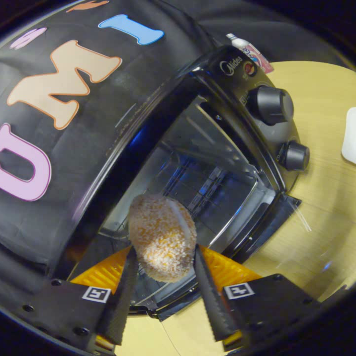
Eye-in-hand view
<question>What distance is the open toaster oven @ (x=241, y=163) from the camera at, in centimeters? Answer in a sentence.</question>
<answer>The depth of the open toaster oven @ (x=241, y=163) is 15.3 centimeters.</answer>
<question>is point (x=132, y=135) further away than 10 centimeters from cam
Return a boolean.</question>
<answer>false</answer>
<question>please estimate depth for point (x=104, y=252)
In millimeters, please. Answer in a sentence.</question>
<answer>Relative to the camera, point (x=104, y=252) sits at a depth of 216 millimeters.</answer>
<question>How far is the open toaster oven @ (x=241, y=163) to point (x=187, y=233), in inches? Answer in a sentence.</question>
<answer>The distance of the open toaster oven @ (x=241, y=163) from point (x=187, y=233) is about 3.7 inches.</answer>
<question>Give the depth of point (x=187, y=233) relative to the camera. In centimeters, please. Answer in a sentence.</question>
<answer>Point (x=187, y=233) appears at a camera distance of 11.9 centimeters.</answer>
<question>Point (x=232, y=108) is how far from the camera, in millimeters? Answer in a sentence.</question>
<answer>Measured from the camera, point (x=232, y=108) is 87 millimeters away.</answer>
